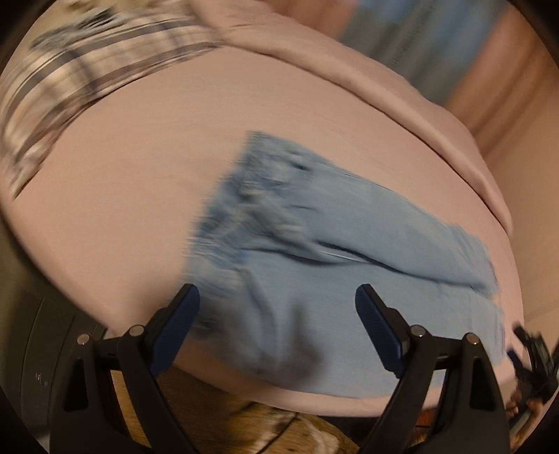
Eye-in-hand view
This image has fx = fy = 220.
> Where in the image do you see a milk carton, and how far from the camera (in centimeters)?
I don't see a milk carton.
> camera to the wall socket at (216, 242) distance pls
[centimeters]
I can't find the wall socket in this picture.
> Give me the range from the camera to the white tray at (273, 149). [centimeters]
I can't find the white tray in this picture.
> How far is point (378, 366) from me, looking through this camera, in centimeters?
That's 15.3 centimetres.
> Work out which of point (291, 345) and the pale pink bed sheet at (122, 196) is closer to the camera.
The nearer one is point (291, 345).
